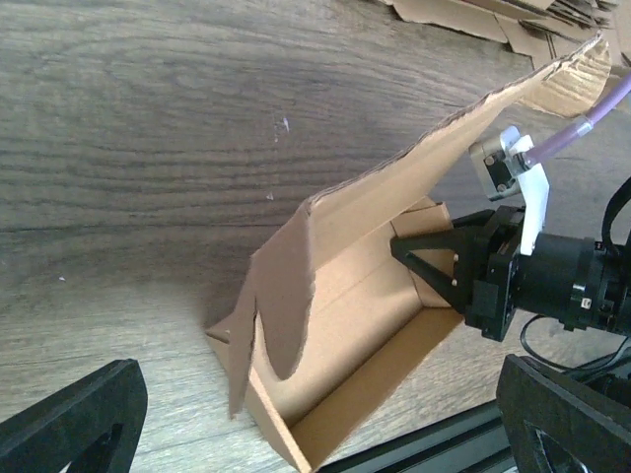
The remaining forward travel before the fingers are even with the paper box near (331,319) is 0.170 m.
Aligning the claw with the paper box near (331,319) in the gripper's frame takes 0.009 m to the right and 0.108 m down.
